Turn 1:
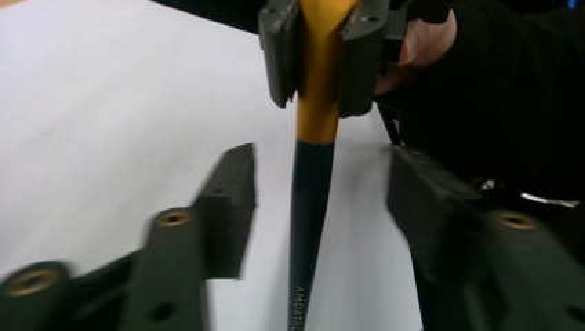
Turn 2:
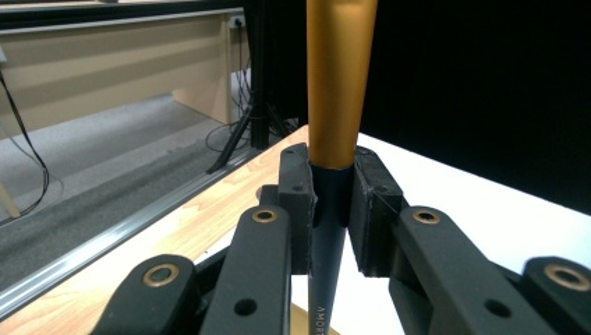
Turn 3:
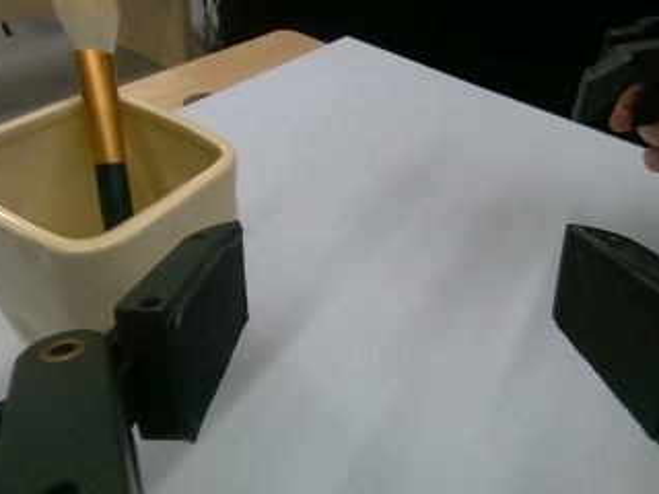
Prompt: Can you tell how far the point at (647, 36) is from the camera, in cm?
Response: 23.4

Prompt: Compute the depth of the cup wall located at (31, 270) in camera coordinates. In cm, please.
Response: 15.4

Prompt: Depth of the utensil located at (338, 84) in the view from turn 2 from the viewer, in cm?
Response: 7.6

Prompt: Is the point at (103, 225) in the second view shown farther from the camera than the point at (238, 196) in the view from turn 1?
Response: yep

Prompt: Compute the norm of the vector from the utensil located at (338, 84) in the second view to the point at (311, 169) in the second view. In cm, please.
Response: 2.8

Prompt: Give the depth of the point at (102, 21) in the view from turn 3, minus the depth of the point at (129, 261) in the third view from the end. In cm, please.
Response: 11.8

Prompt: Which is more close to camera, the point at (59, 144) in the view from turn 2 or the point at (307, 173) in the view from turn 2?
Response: point at (307, 173) in the view from turn 2

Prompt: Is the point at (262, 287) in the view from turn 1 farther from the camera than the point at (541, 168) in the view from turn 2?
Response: nope

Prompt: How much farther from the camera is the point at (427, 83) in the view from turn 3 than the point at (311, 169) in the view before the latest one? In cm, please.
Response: 43.4

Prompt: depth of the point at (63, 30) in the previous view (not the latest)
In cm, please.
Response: 114.4

